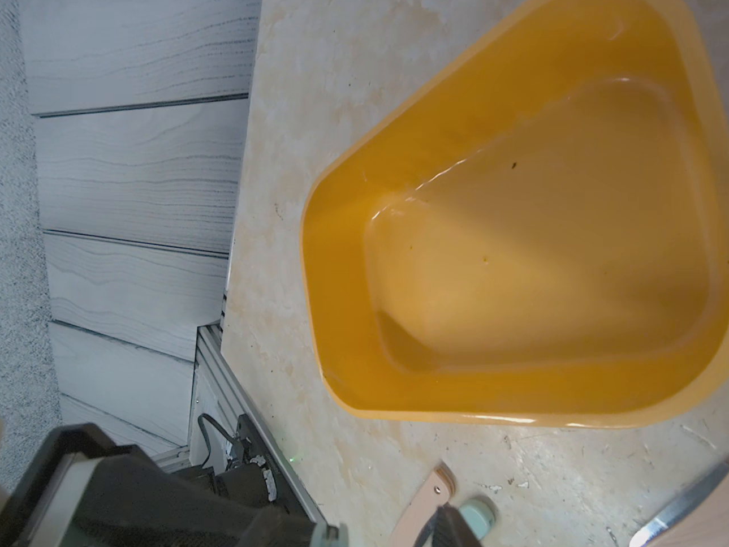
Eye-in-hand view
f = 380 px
[request] What's the distance from my viewpoint to the surface at (186, 88) (mm)?
[reply] 539 mm.
[request] What's the distance from my viewpoint to the surface at (163, 134) (mm)?
[reply] 563 mm.
[request] What's the distance from my viewpoint to the surface at (235, 53) (mm)?
[reply] 524 mm.
[request] What's the distance from my viewpoint to the surface at (316, 68) (mm)?
[reply] 397 mm.
[request] What's the distance from my viewpoint to the surface at (612, 208) (mm)?
[reply] 198 mm.
[request] What's the distance from my viewpoint to the surface at (153, 383) (mm)?
[reply] 735 mm.
[request] From the camera, how far is the surface at (557, 97) (mm)?
[reply] 211 mm.
